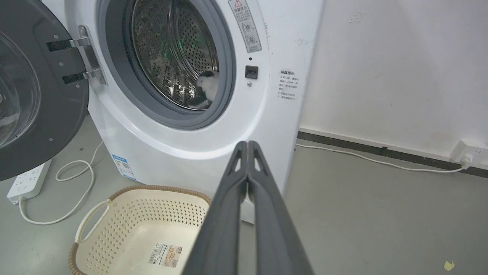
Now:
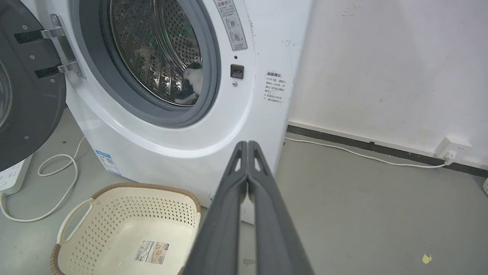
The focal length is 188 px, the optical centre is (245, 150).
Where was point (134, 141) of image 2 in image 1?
[150, 144]
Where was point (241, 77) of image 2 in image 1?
[255, 77]
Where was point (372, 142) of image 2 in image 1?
[385, 147]
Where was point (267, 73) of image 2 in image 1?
[280, 71]
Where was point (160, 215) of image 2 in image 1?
[173, 219]
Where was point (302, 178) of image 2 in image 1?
[314, 183]
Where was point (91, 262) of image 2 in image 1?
[106, 263]
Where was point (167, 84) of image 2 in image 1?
[180, 92]
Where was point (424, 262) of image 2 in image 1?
[446, 269]
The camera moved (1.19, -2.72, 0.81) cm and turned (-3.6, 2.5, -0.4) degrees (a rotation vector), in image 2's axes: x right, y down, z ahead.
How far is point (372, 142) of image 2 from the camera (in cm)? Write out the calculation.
In image 1: (385, 147)
Lens distortion: small
Corrected for the turn = (385, 147) rotated by (3.6, -2.5, 0.4) degrees = (373, 136)
Shift in y = 136 - 142 = -6 px, too small to triangulate
Depth ≈ 84.8 cm
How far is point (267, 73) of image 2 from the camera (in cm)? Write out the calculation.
In image 1: (280, 71)
Lens distortion: small
Corrected for the turn = (280, 71) rotated by (3.6, -2.5, 0.4) degrees = (273, 58)
Shift in y = 58 - 73 = -15 px
Pixels from centre = 58 - 150 = -92 px
Depth = (focal length · move down - pixels from centre · move ahead) / shift = (188 · (-2.72) - (-92) · 0.81) / (-15) = (-511.36 - (-74.52)) / (-15) = -436.84 / (-15) = 29.1 cm
